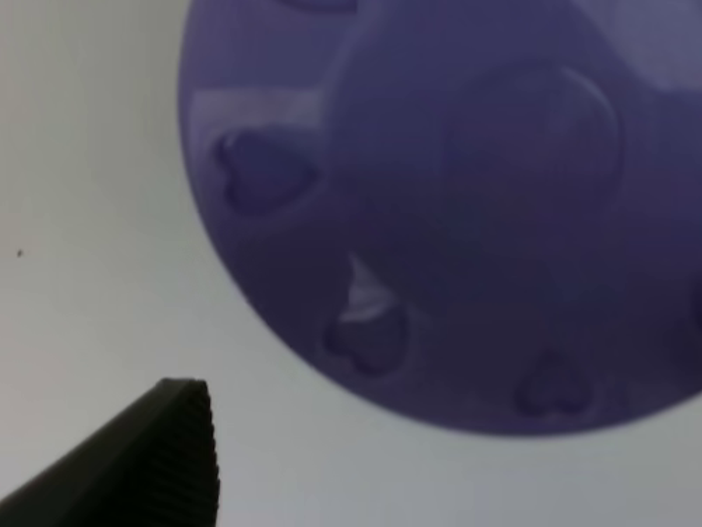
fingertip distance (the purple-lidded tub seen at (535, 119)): 5.0 cm.
